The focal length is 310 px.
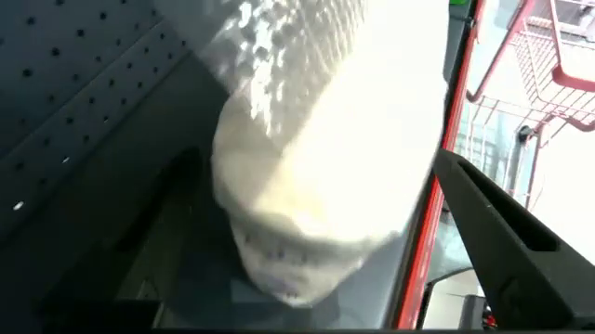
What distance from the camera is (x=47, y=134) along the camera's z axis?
0.248 m

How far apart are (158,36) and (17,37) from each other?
0.124 meters

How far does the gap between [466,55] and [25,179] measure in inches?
17.82

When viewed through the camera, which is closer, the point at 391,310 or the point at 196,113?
the point at 391,310

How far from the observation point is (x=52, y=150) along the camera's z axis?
0.835 feet

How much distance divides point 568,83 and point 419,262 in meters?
0.633

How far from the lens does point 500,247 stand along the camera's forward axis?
8.4cm

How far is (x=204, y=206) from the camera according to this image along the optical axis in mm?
265

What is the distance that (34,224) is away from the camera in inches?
10.07

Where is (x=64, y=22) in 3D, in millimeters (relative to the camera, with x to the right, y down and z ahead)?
(-177, -116, 235)

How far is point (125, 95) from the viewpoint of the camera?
0.300 metres

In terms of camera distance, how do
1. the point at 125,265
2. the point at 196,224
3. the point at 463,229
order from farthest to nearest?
the point at 196,224, the point at 463,229, the point at 125,265

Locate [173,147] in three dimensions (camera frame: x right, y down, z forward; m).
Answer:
(-0.118, -0.024, 0.298)

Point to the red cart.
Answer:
(548, 83)

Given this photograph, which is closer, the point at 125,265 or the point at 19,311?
the point at 125,265

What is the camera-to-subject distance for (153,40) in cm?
31.1

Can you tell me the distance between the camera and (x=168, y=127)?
30.9 cm

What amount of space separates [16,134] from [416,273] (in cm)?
31.7
